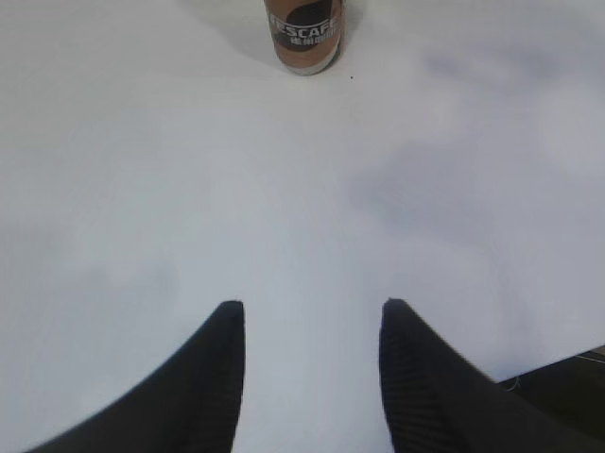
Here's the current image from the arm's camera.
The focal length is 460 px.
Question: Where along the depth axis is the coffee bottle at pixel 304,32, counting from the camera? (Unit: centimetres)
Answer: 32.5 cm

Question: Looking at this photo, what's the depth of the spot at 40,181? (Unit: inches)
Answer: 14.9 in

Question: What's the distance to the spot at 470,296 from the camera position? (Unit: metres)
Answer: 0.334 m

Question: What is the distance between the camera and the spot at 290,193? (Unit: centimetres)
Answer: 36.1 cm

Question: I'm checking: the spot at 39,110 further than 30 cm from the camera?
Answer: yes

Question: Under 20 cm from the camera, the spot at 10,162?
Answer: no

